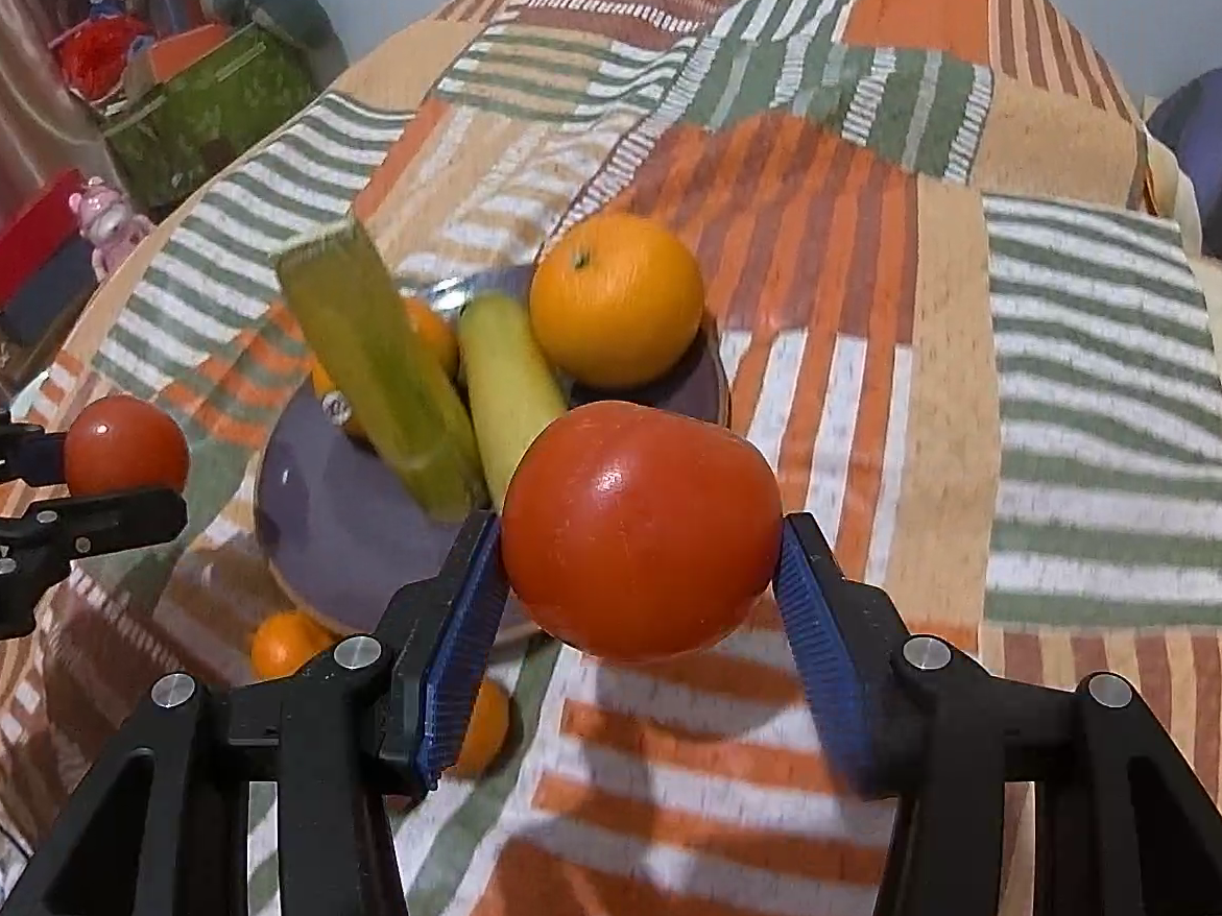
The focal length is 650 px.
Distance to the camera of the tomato seen at <640, 517>, compared with the dark purple plate seen at <343, 536>: closer.
If the robot picked up the tomato seen at <640, 517>, it would carry it to the dark purple plate seen at <343, 536> by moving it to the left in the frame.
